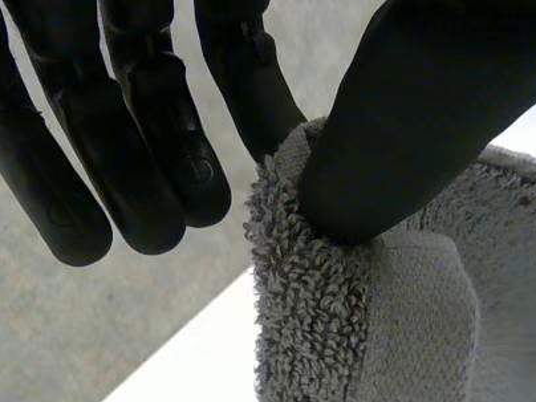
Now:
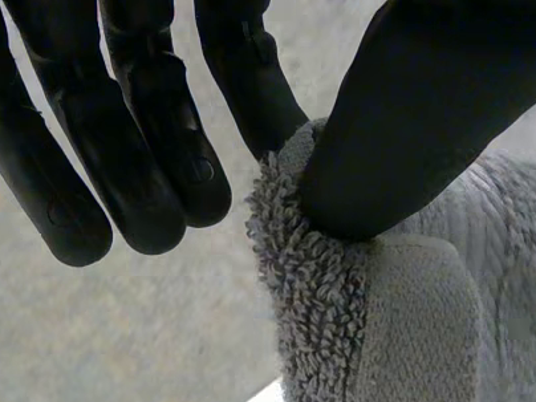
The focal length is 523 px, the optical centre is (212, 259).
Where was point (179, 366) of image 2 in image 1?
[89, 316]
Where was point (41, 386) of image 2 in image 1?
out of view
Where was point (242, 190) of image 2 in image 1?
hidden
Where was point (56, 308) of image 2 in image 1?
out of view
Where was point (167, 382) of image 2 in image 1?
[78, 333]
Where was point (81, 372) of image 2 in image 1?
out of view
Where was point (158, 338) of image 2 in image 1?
[62, 289]
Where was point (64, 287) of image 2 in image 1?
out of view
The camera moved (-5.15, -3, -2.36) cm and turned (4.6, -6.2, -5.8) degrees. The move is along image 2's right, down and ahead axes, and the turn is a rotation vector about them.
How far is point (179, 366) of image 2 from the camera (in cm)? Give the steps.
Match in image 1: (89, 316)
Lens distortion: small
Without the rotation = (89, 316) rotated by (-4.6, 6.2, 5.8) degrees = (139, 348)
Disparity in x = 139 - 179 = -40 px
Pixels from centre = 139 - 212 = -73 px
Depth = (focal length × move right - pixels from centre × move ahead) / disparity = (523 × (-5.15) - (-73) × (-2.36)) / (-40) = (-2693.45 - 172.28) / (-40) = -2865.73 / (-40) = 71.6 cm
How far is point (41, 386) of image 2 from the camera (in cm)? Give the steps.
Match in image 1: out of view, so can't triangulate
Depth by eye ≈ 67.7 cm
